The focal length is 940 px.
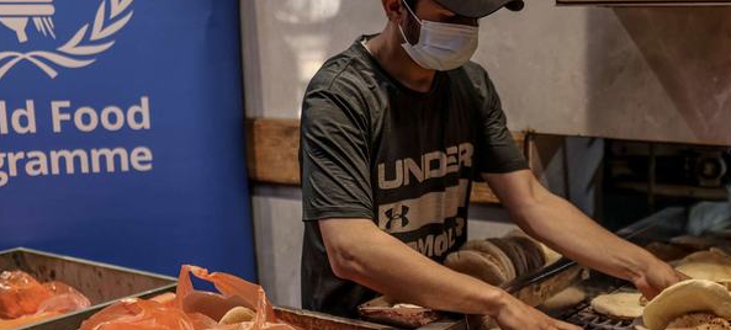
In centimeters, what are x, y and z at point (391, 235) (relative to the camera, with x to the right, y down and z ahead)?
(6, 17, 228)

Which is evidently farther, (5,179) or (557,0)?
(5,179)

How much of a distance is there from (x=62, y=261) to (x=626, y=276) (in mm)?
1905

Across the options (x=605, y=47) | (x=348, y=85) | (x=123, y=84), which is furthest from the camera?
(x=123, y=84)

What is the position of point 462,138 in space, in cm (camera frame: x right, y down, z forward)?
(28, -8, 267)

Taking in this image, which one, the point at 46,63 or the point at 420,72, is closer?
the point at 420,72

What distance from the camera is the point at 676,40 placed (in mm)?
2925

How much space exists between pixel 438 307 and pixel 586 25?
4.77 feet

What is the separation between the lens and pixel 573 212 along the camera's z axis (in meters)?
2.66

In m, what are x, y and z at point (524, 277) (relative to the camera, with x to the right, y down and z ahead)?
(0.42, 0.30, 2.46)

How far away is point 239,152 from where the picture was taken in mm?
4072

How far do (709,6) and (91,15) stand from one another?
2185mm

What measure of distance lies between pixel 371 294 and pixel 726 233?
1434 millimetres

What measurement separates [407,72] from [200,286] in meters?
1.62

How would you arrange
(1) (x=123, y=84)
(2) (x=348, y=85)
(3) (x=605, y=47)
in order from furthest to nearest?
(1) (x=123, y=84)
(3) (x=605, y=47)
(2) (x=348, y=85)

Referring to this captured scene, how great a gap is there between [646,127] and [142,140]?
1908 millimetres

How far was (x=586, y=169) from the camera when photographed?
366 cm

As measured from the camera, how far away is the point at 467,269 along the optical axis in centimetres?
259

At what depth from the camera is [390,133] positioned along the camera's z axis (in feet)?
8.03

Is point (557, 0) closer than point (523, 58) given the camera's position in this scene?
Yes

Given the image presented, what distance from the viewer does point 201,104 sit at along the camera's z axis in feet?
12.8

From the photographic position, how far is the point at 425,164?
2.56m

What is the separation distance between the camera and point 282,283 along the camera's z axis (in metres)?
4.23
